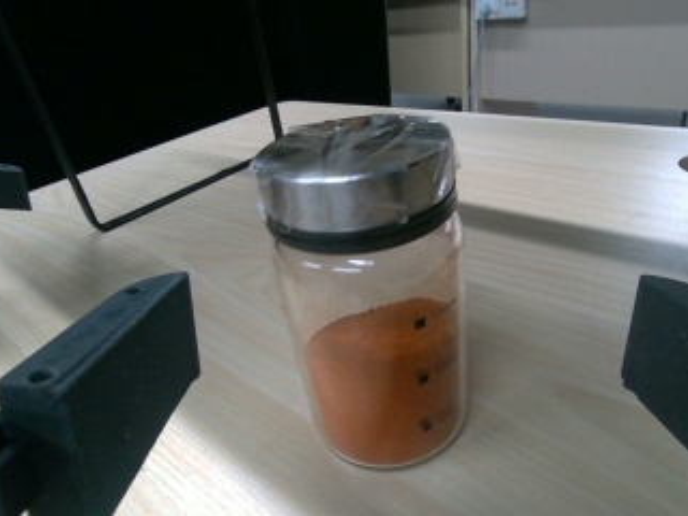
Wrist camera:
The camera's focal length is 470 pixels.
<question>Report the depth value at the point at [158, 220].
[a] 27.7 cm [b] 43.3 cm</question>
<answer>[b] 43.3 cm</answer>
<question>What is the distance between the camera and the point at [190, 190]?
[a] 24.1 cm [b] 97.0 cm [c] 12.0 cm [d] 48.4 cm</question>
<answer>[d] 48.4 cm</answer>
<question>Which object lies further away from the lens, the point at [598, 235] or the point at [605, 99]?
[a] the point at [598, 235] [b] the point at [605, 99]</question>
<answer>[b] the point at [605, 99]</answer>
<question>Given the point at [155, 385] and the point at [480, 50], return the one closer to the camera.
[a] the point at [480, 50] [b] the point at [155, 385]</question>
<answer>[b] the point at [155, 385]</answer>
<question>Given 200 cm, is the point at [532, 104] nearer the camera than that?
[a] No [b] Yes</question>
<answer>[b] Yes</answer>
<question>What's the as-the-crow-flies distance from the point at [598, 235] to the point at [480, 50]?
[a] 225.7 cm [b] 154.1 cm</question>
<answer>[b] 154.1 cm</answer>
